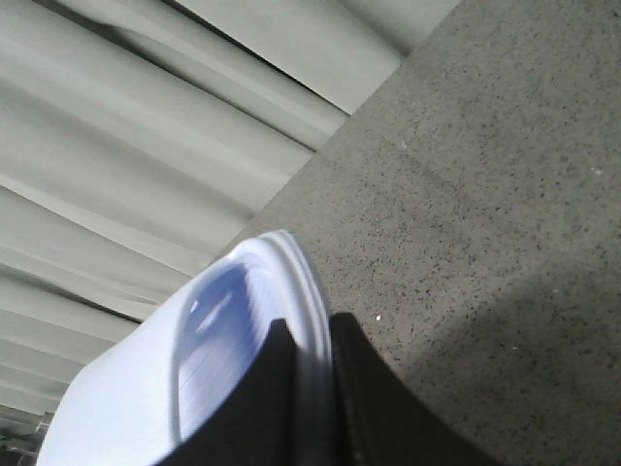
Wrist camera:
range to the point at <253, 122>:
0.616 m
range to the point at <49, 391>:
1.254 m
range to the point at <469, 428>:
0.258 m
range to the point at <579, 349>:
0.227 m
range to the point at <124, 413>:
0.159 m
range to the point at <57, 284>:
0.931 m
